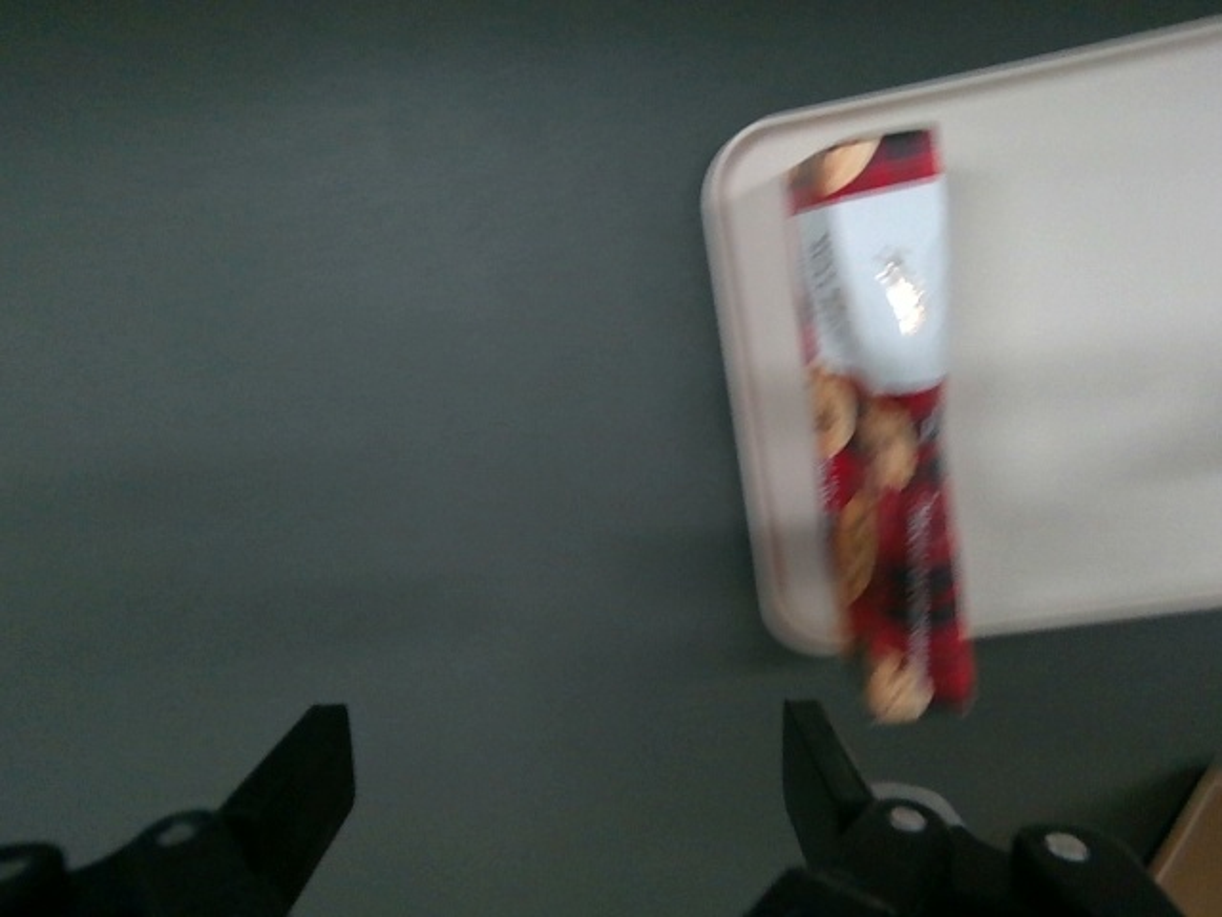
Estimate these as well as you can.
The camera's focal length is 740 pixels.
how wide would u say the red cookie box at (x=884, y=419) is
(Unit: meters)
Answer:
0.054m, roughly.
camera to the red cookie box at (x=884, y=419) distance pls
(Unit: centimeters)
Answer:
That's 30.0cm.
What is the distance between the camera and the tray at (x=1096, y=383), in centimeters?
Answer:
I'd say 35.0cm.
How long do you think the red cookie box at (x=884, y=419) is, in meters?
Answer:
Maybe 0.238m.
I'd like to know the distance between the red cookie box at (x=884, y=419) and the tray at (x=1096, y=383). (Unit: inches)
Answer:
approx 5.2in
